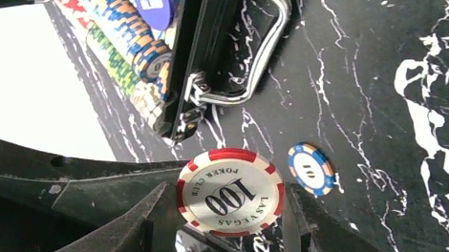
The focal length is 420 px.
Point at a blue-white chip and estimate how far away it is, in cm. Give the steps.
Pixel: (311, 171)
Endpoints: (296, 145), (327, 193)
Size in the image = √((327 − 296)² + (193 − 145)²) = 57 px
Actual size ≈ 3.9 cm
Distance = focal length × actual size / size in the image = 420 × 3.9 / 57 = 28.7 cm
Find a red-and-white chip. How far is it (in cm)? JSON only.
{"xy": [229, 188], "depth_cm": 14.4}
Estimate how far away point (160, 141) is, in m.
0.49
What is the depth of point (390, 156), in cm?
22.9
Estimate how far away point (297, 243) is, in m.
0.09
